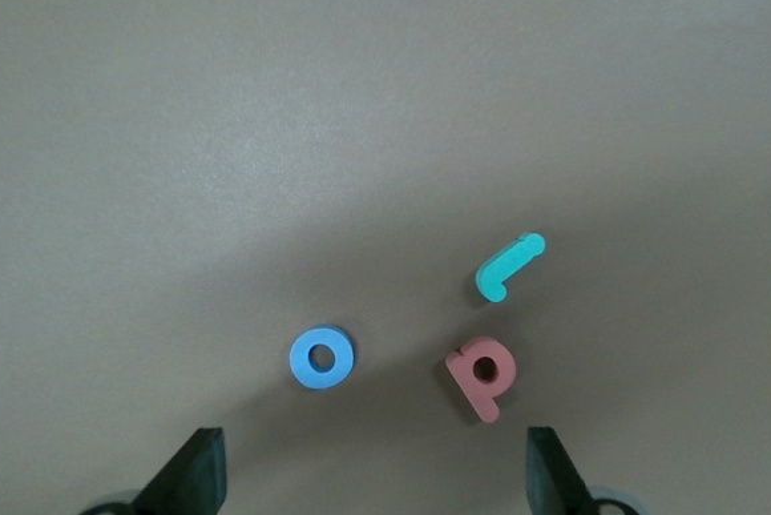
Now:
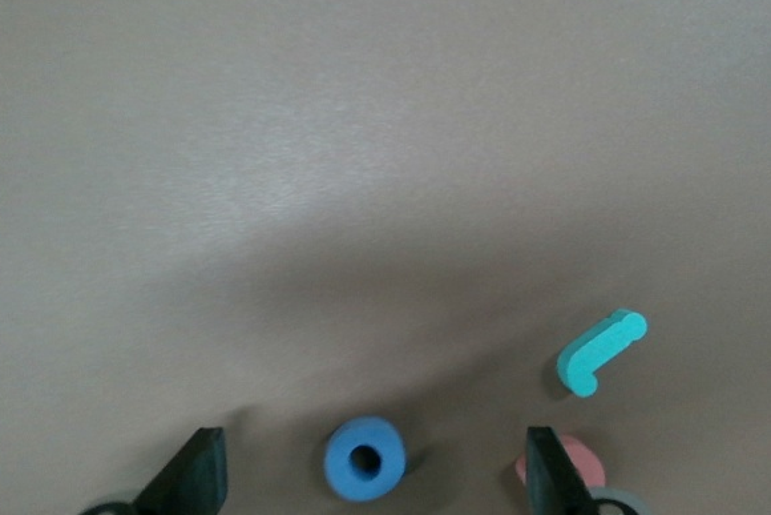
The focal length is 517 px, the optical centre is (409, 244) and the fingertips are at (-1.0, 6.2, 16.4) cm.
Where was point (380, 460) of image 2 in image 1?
[333, 356]
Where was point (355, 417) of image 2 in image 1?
[313, 324]
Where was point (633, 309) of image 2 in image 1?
[534, 231]
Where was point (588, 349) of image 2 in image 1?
[498, 264]
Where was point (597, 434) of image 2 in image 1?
[509, 332]
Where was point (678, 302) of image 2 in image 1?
[572, 223]
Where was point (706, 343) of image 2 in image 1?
[595, 255]
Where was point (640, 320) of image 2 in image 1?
[539, 239]
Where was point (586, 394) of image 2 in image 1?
[498, 300]
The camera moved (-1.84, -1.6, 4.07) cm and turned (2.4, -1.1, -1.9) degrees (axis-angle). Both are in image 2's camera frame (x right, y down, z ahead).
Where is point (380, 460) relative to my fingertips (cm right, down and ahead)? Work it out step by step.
In image 1: (333, 356)
Lens distortion: small
Without the rotation = (333, 356) rotated by (-2.4, 1.1, 1.9) degrees = (338, 376)
Disparity in y = 376 - 460 = -84 px
Pixels from centre = 376 - 244 = 132 px
Depth = (focal length * move down - pixels from centre * move ahead) / disparity = (517 * (-1.6) - 132 * 4.07) / (-84) = (-827.2 - 537.24) / (-84) = -1364.44 / (-84) = 16.2 cm
Right of the camera = (x - centre x) * depth / focal length = (380 - 409) * 16.2 / 517 = -0.9 cm
Down from the camera = (y - centre y) * depth / focal length = (460 - 244) * 16.2 / 517 = 6.8 cm
From the fingertips = (right, down, depth) - fingertips = (-0.9, 6.8, 16.2) - (-1.0, 6.2, 16.4) = (0.1, 0.6, -0.2) cm
Would closing now pinch that exact spot? yes
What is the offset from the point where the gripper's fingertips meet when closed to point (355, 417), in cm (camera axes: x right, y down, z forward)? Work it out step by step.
In image 1: (313, 324)
Lens distortion: small
Without the rotation = (313, 324) rotated by (-2.4, 1.1, 1.9) degrees = (320, 343)
Disparity in y = 343 - 417 = -74 px
Pixels from centre = 343 - 244 = 99 px
Depth = (focal length * move down - pixels from centre * move ahead) / disparity = (517 * (-1.6) - 99 * 4.07) / (-74) = (-827.2 - 402.93) / (-74) = -1230.13 / (-74) = 16.6 cm
Right of the camera = (x - centre x) * depth / focal length = (355 - 409) * 16.6 / 517 = -1.7 cm
Down from the camera = (y - centre y) * depth / focal length = (417 - 244) * 16.6 / 517 = 5.6 cm
From the fingertips = (right, down, depth) - fingertips = (-1.7, 5.6, 16.6) - (-1.0, 6.2, 16.4) = (-0.7, -0.6, 0.2) cm
Would closing now pinch that exact spot? yes
